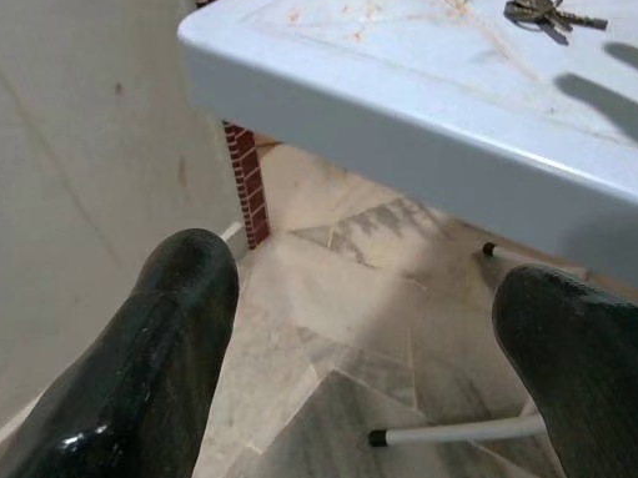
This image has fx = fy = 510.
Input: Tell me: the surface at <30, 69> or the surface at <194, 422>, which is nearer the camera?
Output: the surface at <194, 422>
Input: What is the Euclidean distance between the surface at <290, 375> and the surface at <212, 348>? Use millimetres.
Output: 854 mm
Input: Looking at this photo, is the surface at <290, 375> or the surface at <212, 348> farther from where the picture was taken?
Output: the surface at <290, 375>
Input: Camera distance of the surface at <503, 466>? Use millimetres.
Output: 803 mm
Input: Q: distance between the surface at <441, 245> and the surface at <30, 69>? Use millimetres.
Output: 801 mm
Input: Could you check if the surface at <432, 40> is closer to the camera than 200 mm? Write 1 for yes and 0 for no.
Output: 0
